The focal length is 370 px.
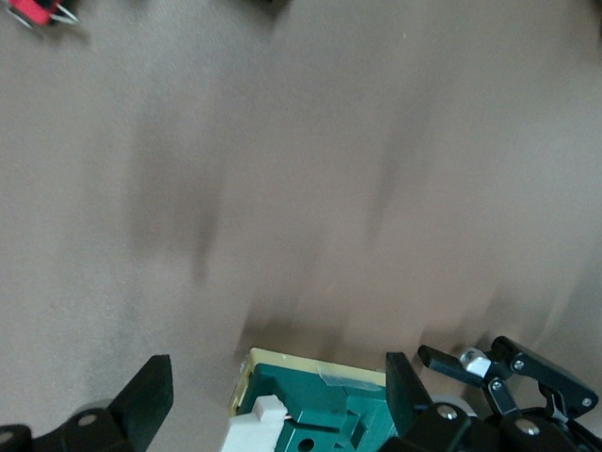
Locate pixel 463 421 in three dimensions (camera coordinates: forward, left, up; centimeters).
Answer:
(9.9, -4.4, -5.3)

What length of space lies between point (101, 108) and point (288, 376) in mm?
163

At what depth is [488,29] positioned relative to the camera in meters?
0.207

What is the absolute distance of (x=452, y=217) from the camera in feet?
0.760

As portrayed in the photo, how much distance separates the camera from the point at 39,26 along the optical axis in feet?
0.483

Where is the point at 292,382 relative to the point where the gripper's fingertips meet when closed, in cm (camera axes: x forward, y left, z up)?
(3.1, -0.5, -2.4)

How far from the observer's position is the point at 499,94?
219 millimetres

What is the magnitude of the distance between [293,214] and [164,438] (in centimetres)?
15.3

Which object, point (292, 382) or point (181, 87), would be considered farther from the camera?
point (292, 382)

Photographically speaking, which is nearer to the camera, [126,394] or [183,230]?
[126,394]

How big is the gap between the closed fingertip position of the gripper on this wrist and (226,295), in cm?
5.4

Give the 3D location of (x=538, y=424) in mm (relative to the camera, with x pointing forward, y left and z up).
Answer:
(94, -61, -51)

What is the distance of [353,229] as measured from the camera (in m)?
0.213

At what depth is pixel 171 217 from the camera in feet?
0.600

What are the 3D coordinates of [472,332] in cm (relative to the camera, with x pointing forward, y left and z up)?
(26.3, -12.3, -7.6)

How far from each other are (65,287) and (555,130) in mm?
304

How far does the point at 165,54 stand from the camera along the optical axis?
0.539 feet

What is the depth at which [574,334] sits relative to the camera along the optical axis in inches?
11.62

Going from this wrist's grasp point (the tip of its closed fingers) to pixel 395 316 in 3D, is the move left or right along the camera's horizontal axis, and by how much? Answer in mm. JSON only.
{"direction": "right", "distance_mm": 71}

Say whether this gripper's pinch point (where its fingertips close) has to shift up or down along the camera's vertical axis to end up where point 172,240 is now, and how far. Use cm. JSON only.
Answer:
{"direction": "up", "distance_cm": 5.3}

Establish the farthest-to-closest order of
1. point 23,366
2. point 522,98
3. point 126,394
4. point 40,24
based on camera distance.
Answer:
point 522,98 > point 23,366 > point 40,24 > point 126,394

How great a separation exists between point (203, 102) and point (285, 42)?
0.050 m

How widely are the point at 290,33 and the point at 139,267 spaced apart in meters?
0.139

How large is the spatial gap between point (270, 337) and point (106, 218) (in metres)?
0.110

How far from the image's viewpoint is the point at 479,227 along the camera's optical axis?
23.9cm

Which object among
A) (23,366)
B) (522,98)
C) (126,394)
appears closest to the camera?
(126,394)

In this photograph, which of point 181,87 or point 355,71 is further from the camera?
point 355,71
